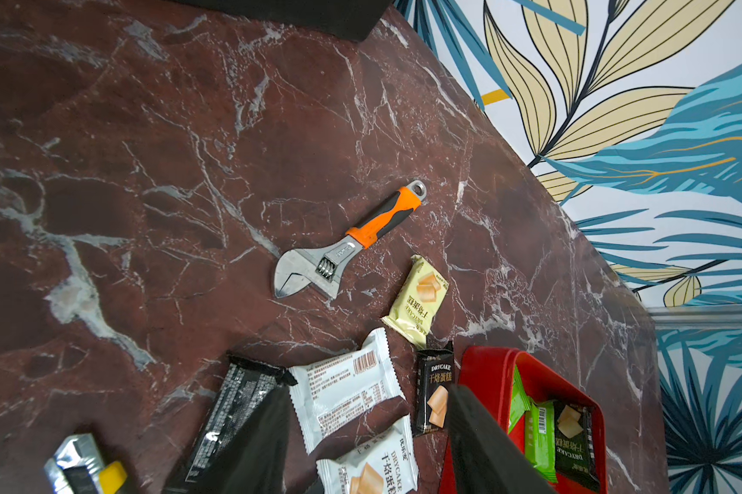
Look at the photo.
Query: In order to align with the cream packet located at <421, 295>, should the arm translate left or right? Use a full sentence.
Result: To line up with the cream packet located at <421, 295>, the gripper must shift right.
Query: What would it take, sideways and vertically, for the arm to point at the white packet located at <378, 469>? Use a full sentence.
Result: Aligning the claw with the white packet located at <378, 469> in the gripper frame takes 0.9 centimetres right and 17.2 centimetres down.
Query: Say the depth of the red storage box located at <487, 365>. Use a full sentence.
Result: In this image, the depth of the red storage box located at <487, 365> is roughly 29.4 centimetres.
Query: how far the black packet located at <252, 378> from gripper fingers
Use a full sentence.
Result: The distance from the fingertips to the black packet located at <252, 378> is 13.0 centimetres.
